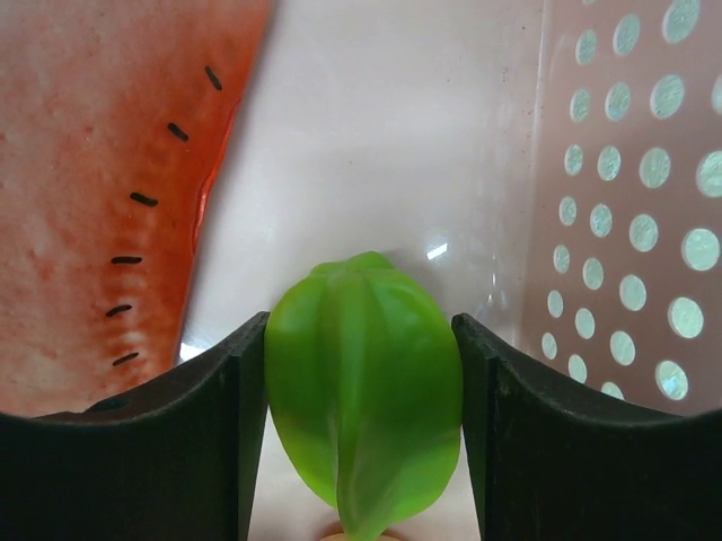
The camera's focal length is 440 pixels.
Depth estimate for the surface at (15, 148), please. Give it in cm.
9.4cm

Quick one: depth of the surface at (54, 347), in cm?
11.8cm

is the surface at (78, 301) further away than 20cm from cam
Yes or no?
no

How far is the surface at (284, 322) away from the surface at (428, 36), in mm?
93mm

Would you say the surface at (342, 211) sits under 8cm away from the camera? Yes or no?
no

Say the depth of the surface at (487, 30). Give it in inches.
5.1in

